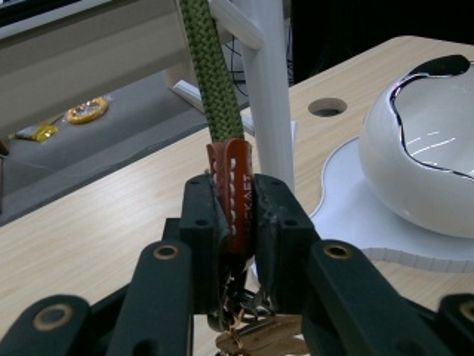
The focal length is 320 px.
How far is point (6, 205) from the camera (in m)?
1.58
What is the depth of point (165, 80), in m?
2.22
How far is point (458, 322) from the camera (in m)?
0.05
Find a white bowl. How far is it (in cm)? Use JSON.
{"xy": [440, 137], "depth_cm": 27.2}
